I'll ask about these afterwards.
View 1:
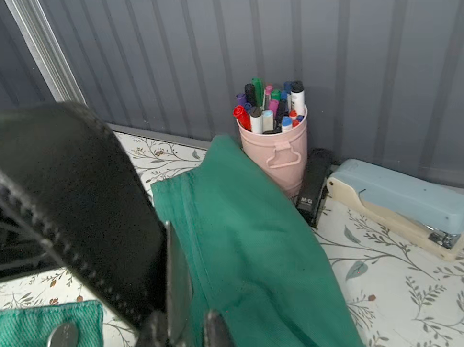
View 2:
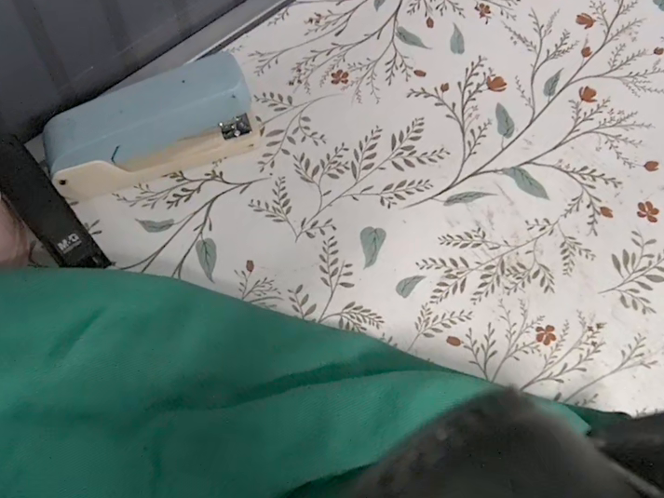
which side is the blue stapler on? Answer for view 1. right
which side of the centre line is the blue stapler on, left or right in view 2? left
